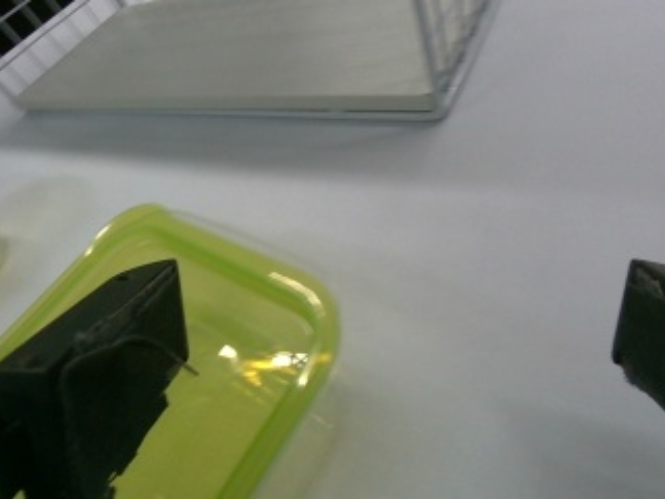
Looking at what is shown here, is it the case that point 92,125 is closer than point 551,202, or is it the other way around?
point 551,202

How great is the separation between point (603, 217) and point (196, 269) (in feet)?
0.57

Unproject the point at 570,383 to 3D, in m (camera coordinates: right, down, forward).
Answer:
(0.072, 0.041, 0.132)

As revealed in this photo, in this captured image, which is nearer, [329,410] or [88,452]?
[88,452]

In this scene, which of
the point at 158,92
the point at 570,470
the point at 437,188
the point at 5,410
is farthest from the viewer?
the point at 158,92

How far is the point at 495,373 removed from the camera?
142mm

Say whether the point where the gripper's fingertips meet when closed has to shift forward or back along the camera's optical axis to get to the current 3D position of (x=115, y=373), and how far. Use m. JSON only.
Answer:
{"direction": "back", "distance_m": 0.041}

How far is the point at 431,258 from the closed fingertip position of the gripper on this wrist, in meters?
0.07

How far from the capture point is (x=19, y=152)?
376 millimetres

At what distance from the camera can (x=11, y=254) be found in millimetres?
288

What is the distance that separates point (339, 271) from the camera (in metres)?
0.19

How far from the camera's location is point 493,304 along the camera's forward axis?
0.15 metres

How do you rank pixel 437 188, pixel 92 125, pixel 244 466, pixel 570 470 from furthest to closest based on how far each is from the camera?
1. pixel 92 125
2. pixel 437 188
3. pixel 244 466
4. pixel 570 470

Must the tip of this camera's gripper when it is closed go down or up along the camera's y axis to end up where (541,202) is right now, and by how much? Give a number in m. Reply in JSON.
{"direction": "up", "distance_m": 0.025}

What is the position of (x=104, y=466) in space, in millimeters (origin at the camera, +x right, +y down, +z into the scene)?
(-33, 32, 68)

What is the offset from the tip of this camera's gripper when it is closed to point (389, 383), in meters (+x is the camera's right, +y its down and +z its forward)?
(0.004, 0.039, 0.041)

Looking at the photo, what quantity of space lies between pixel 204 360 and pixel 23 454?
0.400 ft

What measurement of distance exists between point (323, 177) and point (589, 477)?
0.16 meters

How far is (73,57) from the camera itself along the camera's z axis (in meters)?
0.43

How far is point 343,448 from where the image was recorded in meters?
0.15

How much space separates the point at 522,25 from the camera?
0.24 meters

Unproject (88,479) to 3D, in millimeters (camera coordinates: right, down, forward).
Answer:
(-34, 32, 64)

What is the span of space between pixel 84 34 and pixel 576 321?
51.9 cm

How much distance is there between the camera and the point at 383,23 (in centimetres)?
26.6

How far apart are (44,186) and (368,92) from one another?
0.801 feet

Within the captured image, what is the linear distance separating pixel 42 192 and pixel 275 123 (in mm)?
178

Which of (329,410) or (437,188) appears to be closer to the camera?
(329,410)
